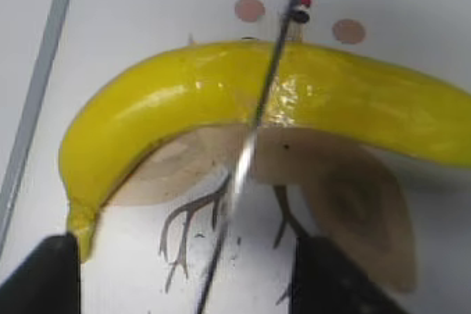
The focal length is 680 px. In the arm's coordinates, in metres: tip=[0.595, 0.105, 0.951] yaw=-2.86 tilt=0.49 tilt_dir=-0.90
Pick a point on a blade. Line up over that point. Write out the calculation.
Blade: at (241, 171)
Spot straight below the gripper: (257, 219)
Offset right in the picture ≈ -0.007 m
Offset up in the picture ≈ 0.021 m
Picture right, in the arm's axes = (cos(yaw), sin(yaw)) = (cos(-2.86), sin(-2.86)) = (-0.961, -0.278)
Picture up, in the arm's axes = (-sin(yaw), cos(yaw)) = (0.278, -0.961)
Move = offset right × picture right + offset up × picture up = -0.007 × (-0.961, -0.278) + 0.021 × (0.278, -0.961) = (0.013, -0.018) m
New position = tip + move = (0.595, 0.105) + (0.013, -0.018) = (0.608, 0.087) m
Length of the move = √(0.013² + (-0.018)²) = 0.022 m
Lined up already (within 0.02 m)? 0.022 ≥ 0.02, so no
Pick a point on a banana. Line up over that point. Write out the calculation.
Banana: at (388, 106)
Spot straight below the gripper: (257, 219)
Offset right in the picture ≈ 0.050 m
Offset up in the picture ≈ 0.045 m
Picture right, in the arm's axes = (cos(yaw), sin(yaw)) = (cos(-2.86), sin(-2.86)) = (-0.961, -0.278)
Picture up, in the arm's axes = (-sin(yaw), cos(yaw)) = (0.278, -0.961)
Move = offset right × picture right + offset up × picture up = 0.050 × (-0.961, -0.278) + 0.045 × (0.278, -0.961) = (-0.036, -0.057) m
New position = tip + move = (0.595, 0.105) + (-0.036, -0.057) = (0.559, 0.048) m
Length of the move = √((-0.036)² + (-0.057)²) = 0.067 m
Lined up already (within 0.02 m)? 0.067 ≥ 0.02, so no
